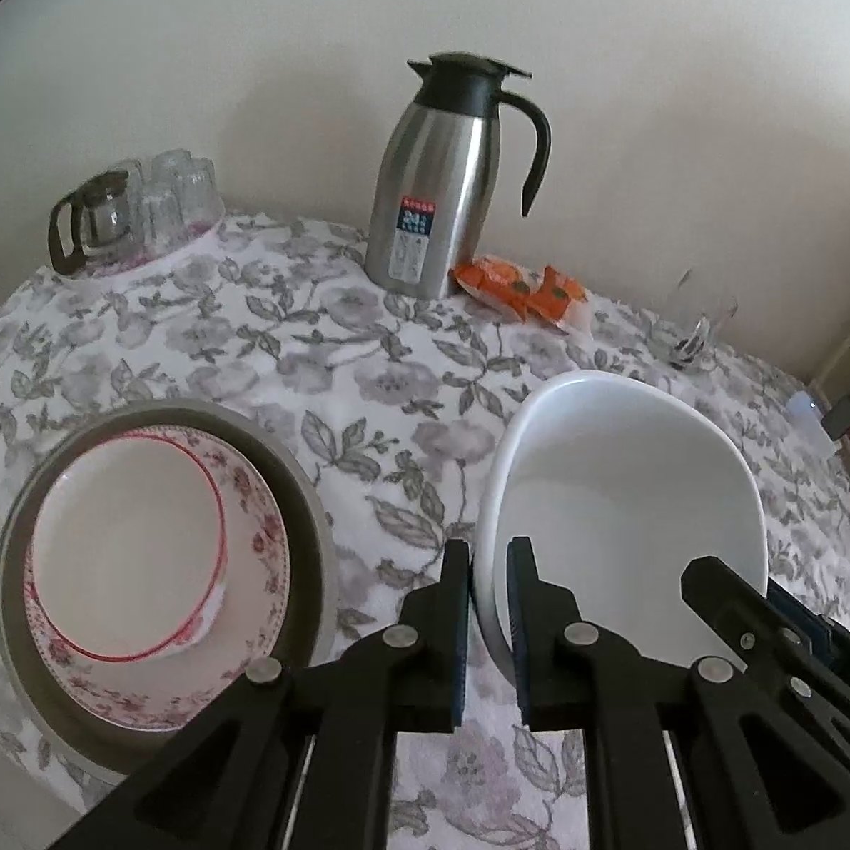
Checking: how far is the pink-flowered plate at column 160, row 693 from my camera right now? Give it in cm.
around 15.4 cm
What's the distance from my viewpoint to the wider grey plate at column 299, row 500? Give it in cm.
around 22.3 cm
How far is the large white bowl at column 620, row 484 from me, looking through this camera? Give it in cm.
around 17.2 cm
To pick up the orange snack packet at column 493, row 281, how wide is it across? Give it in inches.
around 3.2 in
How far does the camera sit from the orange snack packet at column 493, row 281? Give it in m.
around 0.469 m
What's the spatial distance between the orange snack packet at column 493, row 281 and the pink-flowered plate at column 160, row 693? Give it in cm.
around 47.7 cm
